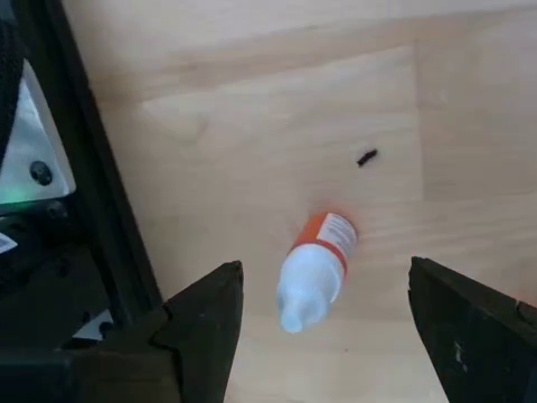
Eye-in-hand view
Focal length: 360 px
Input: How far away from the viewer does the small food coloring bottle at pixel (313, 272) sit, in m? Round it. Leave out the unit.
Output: 0.11
